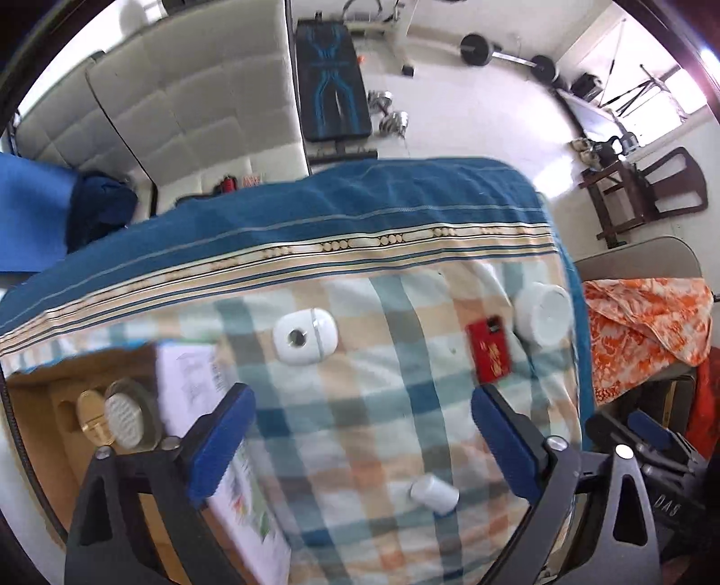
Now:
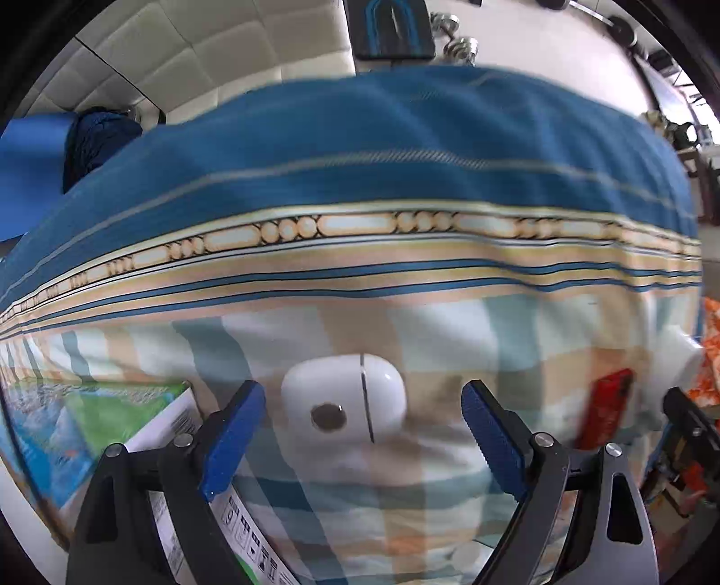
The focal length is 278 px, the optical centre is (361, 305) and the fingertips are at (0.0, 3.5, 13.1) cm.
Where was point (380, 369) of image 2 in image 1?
[322, 316]
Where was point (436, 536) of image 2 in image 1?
[389, 463]
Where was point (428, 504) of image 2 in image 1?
[371, 420]
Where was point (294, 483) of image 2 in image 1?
[279, 408]
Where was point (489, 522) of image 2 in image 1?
[430, 450]
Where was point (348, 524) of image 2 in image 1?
[317, 449]
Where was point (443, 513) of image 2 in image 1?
[385, 432]
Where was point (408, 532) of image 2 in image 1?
[366, 458]
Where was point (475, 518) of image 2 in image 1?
[415, 443]
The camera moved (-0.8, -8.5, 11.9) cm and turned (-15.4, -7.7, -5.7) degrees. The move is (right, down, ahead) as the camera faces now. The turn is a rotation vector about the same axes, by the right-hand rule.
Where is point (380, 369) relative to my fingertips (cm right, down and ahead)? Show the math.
Same point in image 1: (322, 316)
Lens distortion: small
Corrected for the turn = (322, 316) rotated by (15.4, 7.7, 5.7) degrees = (362, 238)
Shift in y = 238 - 369 = -131 px
Pixels from centre = 238 - 305 = -67 px
Depth = (focal length × move down - pixels from centre × move ahead) / shift = (278 × (-8.5) - (-67) × 11.9) / (-131) = (-2363 - (-797.3)) / (-131) = -1565.7 / (-131) = 12.0 cm
Right of the camera = (x - centre x) × depth / focal length = (380 - 361) × 12.0 / 278 = 0.8 cm
Down from the camera = (y - centre y) × depth / focal length = (369 - 305) × 12.0 / 278 = 2.8 cm
Offset = (right, down, depth) - fingertips = (0.8, 2.8, 12.0) - (0.0, 3.5, 13.1) = (0.8, -0.7, -1.1) cm
If I closed now, would that point be between the fingertips? yes
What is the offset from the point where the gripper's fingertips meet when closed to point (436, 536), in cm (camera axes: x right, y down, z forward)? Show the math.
Same point in image 1: (389, 463)
Lens distortion: too large to triangulate
Depth ≈ 15.0 cm
Right of the camera ≈ 5.7 cm
Down from the camera ≈ 17.6 cm
Offset = (right, down, depth) - fingertips = (5.7, 17.6, 15.0) - (0.0, 3.5, 13.1) = (5.7, 14.1, 1.9) cm
If I closed now, would that point be between the fingertips? no
